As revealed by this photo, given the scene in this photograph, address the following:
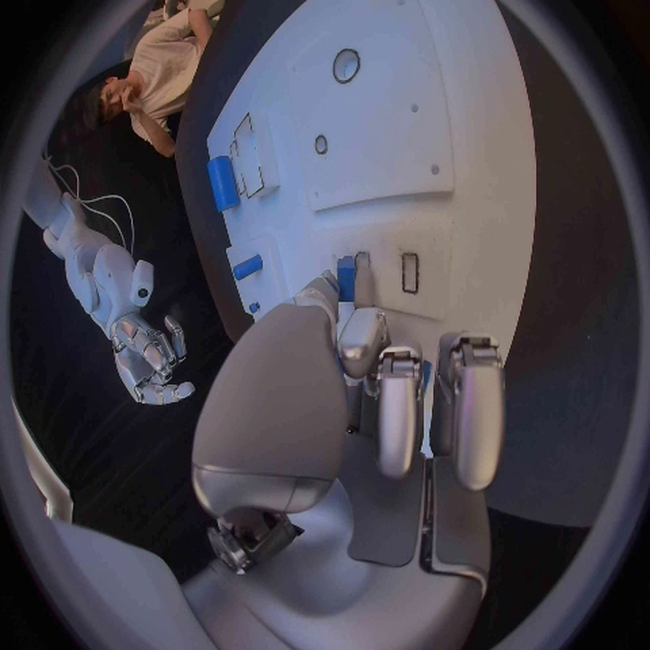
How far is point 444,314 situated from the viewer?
0.382 ft

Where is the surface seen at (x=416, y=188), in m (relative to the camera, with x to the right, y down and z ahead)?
(0.053, -0.064, 0.091)

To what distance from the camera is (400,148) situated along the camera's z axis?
0.09m

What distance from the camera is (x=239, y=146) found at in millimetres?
149

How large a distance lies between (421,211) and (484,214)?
3.9 centimetres

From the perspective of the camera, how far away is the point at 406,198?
10.2 cm

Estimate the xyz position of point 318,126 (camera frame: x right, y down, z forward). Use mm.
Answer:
(-6, -117, 107)

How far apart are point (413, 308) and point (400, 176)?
73 mm

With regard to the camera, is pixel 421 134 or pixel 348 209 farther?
pixel 348 209

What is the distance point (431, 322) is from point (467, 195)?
0.08 metres

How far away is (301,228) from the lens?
165mm

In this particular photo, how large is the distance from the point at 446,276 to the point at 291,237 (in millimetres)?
141

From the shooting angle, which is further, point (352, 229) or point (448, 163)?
point (352, 229)

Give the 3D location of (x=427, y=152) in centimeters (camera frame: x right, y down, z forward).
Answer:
(5.7, -7.9, 7.9)

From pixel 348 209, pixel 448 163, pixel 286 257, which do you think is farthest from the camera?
pixel 286 257

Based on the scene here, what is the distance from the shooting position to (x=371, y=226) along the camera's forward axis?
12.3 centimetres

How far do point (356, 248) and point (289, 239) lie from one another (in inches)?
3.10

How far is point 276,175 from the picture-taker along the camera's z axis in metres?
0.15

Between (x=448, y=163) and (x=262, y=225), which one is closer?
(x=448, y=163)

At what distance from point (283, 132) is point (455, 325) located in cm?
19.2

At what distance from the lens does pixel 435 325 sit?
0.13 metres

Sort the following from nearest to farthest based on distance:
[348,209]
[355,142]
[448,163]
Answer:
[448,163] → [355,142] → [348,209]

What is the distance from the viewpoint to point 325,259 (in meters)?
0.16
